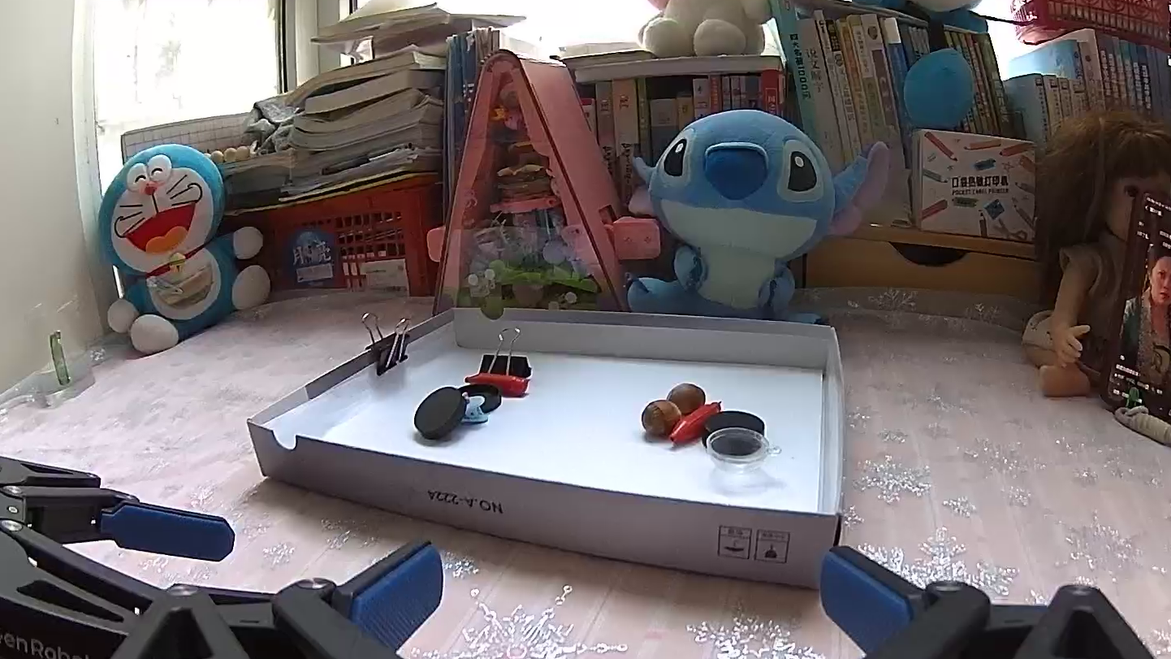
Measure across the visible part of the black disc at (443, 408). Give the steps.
True span ≈ 3.4 cm
Edges: (419, 433), (461, 391)
Span in pixels = √((461 − 419)² + (433 − 391)²) = 59 px
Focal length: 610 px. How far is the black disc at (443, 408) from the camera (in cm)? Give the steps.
Depth = focal length × true span / span in pixels = 610 × 3.4 / 59 = 35.2 cm
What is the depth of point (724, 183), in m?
0.42
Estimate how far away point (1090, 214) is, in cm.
36.0
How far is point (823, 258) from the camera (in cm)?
52.1
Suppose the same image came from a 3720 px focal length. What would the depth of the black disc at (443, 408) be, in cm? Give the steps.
Depth = focal length × true span / span in pixels = 3720 × 3.4 / 59 = 214.4 cm
